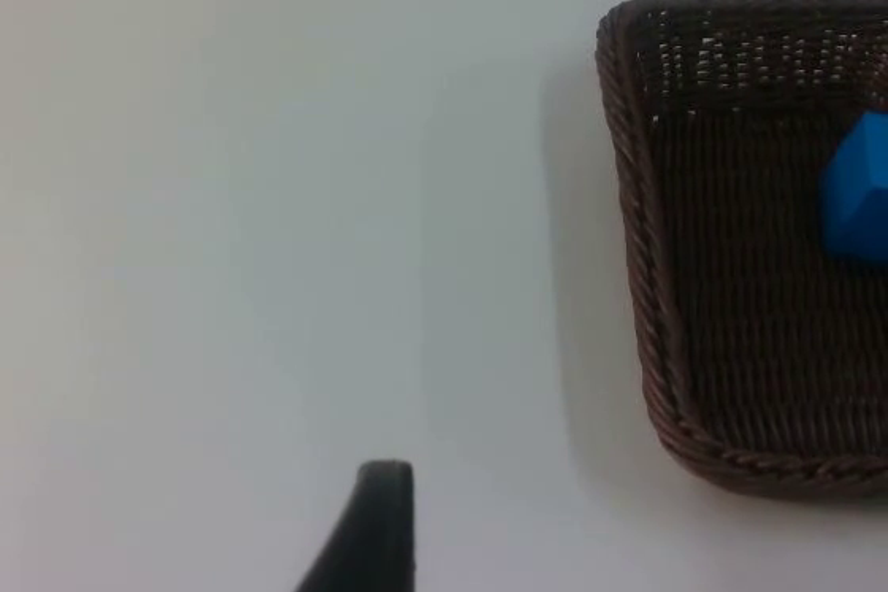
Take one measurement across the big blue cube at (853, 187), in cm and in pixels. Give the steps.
Actual size: about 6.4 cm
Edge pixels: (853, 126), (853, 257)
Size in pixels = 257 - 126 = 131 px
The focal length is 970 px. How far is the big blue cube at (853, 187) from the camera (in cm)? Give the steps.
Depth = focal length * actual size / size in pixels = 970 * 6.4 / 131 = 47.4 cm
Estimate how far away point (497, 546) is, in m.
0.408
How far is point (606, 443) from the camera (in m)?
0.437
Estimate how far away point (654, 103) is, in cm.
55.2
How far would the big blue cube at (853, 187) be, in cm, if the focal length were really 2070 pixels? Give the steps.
Depth = focal length * actual size / size in pixels = 2070 * 6.4 / 131 = 101.1 cm
